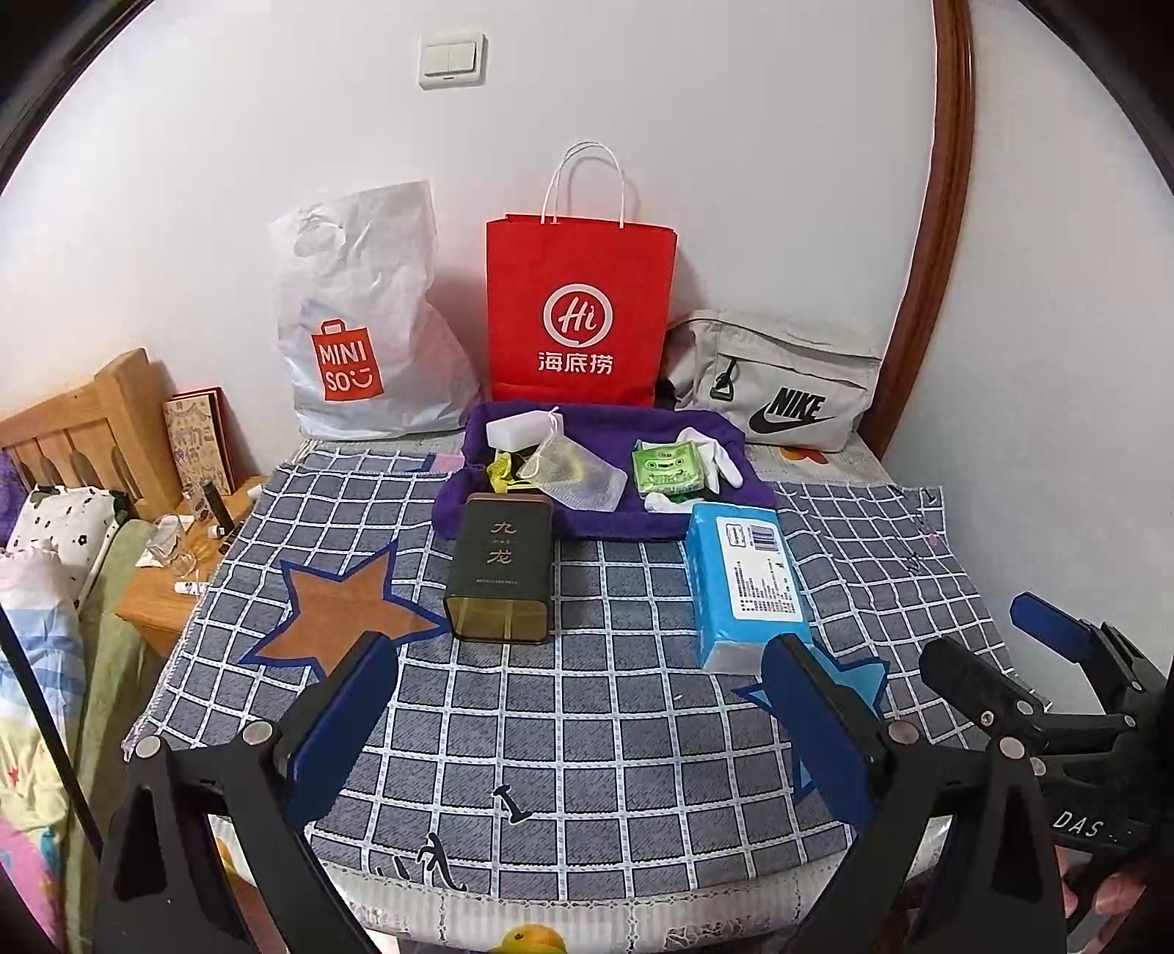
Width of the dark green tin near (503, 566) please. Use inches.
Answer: Somewhere near 3 inches.
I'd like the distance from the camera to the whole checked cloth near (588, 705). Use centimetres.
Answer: That's 32 centimetres.
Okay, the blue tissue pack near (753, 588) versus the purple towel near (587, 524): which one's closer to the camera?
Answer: Should be the blue tissue pack.
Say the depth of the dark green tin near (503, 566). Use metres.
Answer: About 0.34 metres.
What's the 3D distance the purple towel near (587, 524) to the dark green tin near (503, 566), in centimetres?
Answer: It comes to 12 centimetres.
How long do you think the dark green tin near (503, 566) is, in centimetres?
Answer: Probably 13 centimetres.
